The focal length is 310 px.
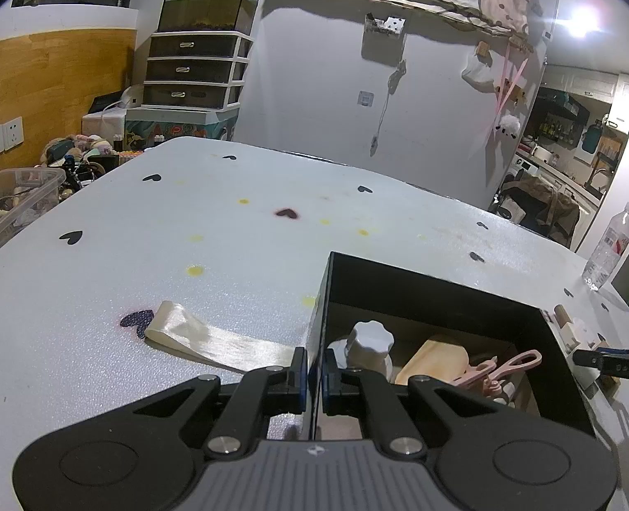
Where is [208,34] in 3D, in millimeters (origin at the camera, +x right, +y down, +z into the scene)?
(-340, -730, 766)

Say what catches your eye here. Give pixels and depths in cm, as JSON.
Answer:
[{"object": "white knob", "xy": [371, 337], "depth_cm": 19.3}, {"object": "black box", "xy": [435, 283], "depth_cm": 21.5}, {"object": "wooden scoop", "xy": [433, 356], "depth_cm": 20.6}]

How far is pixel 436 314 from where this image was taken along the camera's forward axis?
0.229 m

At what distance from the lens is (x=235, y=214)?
0.366 metres

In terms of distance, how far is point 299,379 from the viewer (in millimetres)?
98

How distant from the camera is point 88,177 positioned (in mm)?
674

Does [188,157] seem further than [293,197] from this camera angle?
Yes

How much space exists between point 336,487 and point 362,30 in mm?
1245

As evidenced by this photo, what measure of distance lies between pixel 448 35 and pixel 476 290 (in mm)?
1145

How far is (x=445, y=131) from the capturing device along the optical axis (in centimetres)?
107.7

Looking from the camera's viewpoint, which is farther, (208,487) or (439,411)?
(439,411)

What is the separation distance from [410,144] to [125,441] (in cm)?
125.6

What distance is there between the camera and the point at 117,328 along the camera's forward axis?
0.191m

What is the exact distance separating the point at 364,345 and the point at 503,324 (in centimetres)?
14.0

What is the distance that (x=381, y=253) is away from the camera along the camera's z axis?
0.367 meters

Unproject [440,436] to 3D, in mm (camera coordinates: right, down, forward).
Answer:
(31, 44, 61)

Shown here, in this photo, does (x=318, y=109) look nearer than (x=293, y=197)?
No

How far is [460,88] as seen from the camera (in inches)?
38.15
